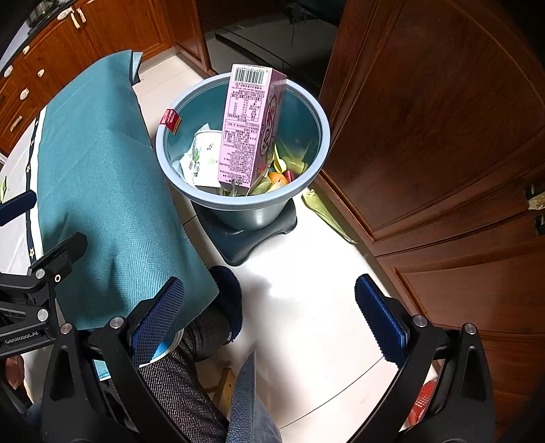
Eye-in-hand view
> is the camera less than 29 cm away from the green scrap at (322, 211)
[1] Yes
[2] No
2
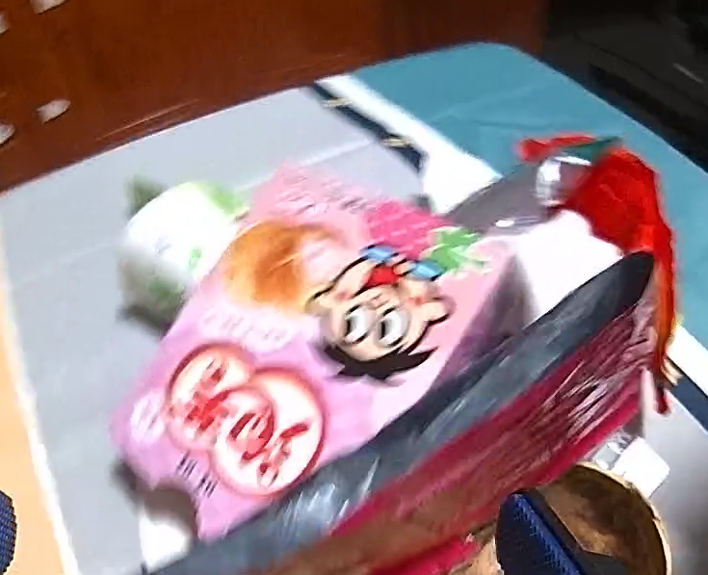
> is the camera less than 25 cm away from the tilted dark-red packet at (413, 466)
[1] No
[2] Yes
2
